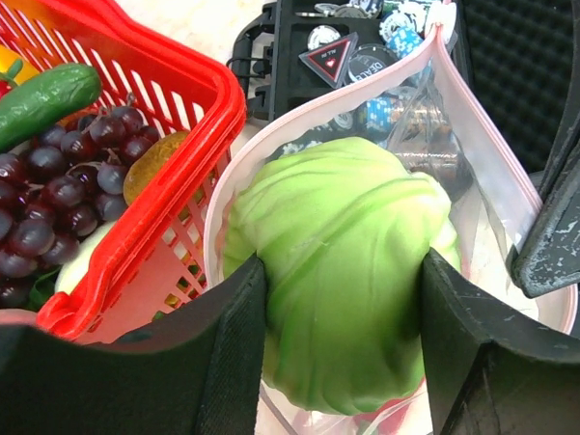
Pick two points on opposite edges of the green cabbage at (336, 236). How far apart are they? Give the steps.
Actual span ≈ 8.8 cm
Edge pixels: (304, 149), (397, 399)
Span in the image = √((397 − 304)² + (399 − 149)²) = 267 px
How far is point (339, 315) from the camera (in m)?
0.124
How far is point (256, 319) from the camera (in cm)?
11.6
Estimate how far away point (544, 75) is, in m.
0.436
